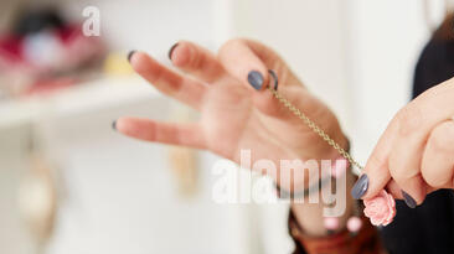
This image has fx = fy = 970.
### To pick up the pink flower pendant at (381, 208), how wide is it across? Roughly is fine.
2 centimeters.

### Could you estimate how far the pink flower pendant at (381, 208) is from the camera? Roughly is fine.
51 centimeters.

